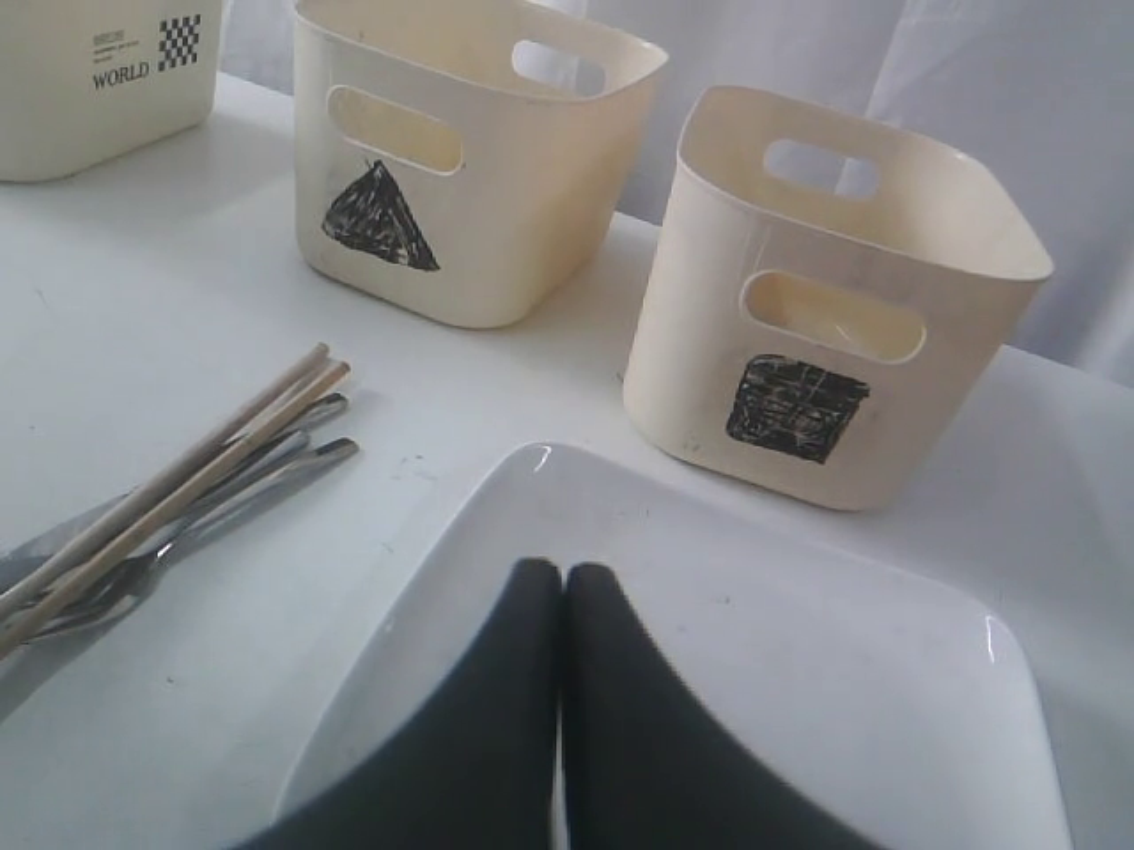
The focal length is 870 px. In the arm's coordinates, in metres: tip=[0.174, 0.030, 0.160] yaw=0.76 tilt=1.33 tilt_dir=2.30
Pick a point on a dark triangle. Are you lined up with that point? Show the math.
Dark triangle: pixel (367, 220)
Going straight down, the gripper lands: below the image
Error right in the image ≈ -0.090 m
Error up in the image ≈ 0.385 m
Image right, in the arm's axes = (cos(yaw), sin(yaw)) = (cos(0.76), sin(0.76)) = (0.725, 0.689)
Image up, in the arm's axes = (-sin(yaw), cos(yaw)) = (-0.689, 0.725)
Move = error right · image right + error up · image up = -0.090 · (0.725, 0.689) + 0.385 · (-0.689, 0.725) = (-0.331, 0.217) m
Goal = tip + move = (0.174, 0.030) + (-0.331, 0.217) = (-0.157, 0.247) m
Length of the move = √((-0.331)² + 0.217²) = 0.396 m
Lined up (within 0.02 m)? 0.396 ≥ 0.02, so no
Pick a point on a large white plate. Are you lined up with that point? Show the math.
Large white plate: pixel (860, 673)
Going straight down, the gripper lands: below the image
Error right in the image ≈ 0.157 m
Error up in the image ≈ 0.154 m
Image right, in the arm's axes = (cos(yaw), sin(yaw)) = (cos(0.76), sin(0.76)) = (0.725, 0.689)
Image up, in the arm's axes = (-sin(yaw), cos(yaw)) = (-0.689, 0.725)
Move = error right · image right + error up · image up = 0.157 · (0.725, 0.689) + 0.154 · (-0.689, 0.725) = (0.008, 0.220) m
Goal = tip + move = (0.174, 0.030) + (0.008, 0.220) = (0.182, 0.250) m
Length of the move = √(0.008² + 0.220²) = 0.220 m
Lined up (within 0.02 m)? 0.220 ≥ 0.02, so no
